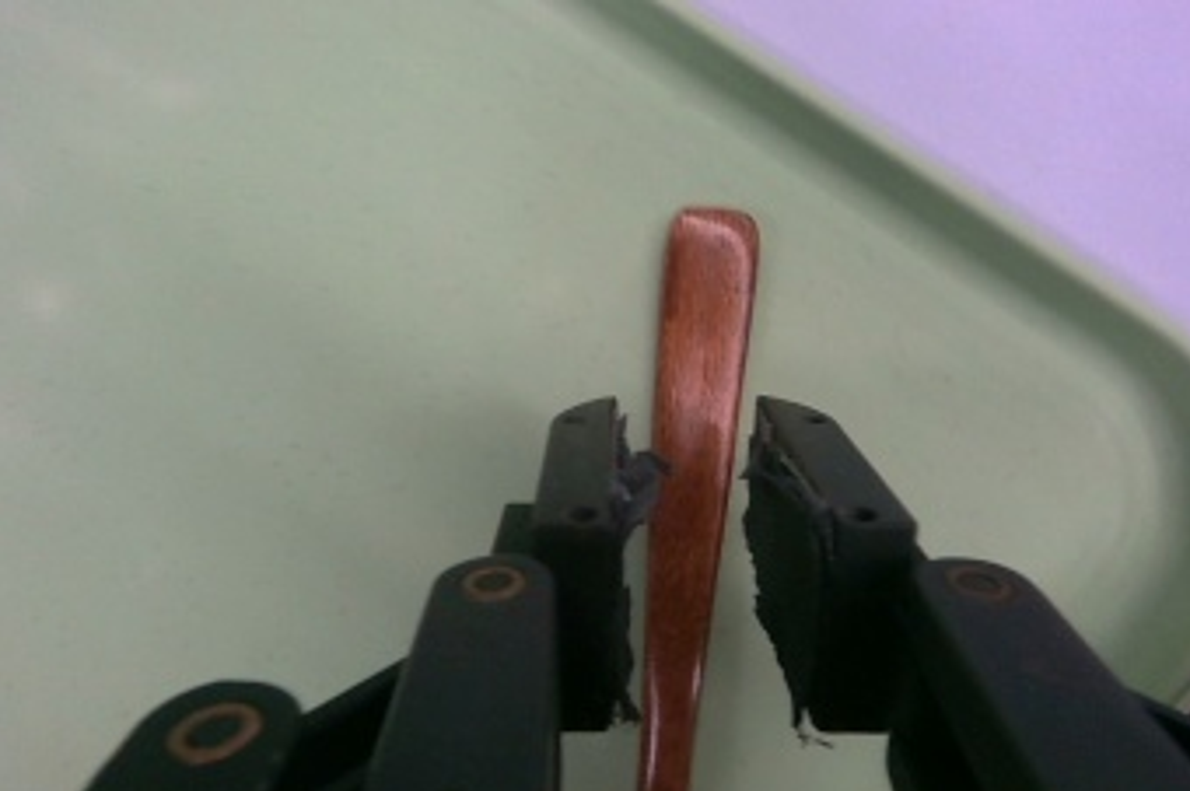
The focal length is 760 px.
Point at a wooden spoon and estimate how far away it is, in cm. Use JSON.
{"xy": [712, 236], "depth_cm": 13.4}
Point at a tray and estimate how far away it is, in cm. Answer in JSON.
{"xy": [274, 222], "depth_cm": 14.5}
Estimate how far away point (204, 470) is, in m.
0.145
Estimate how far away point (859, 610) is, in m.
0.074
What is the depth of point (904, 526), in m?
0.073
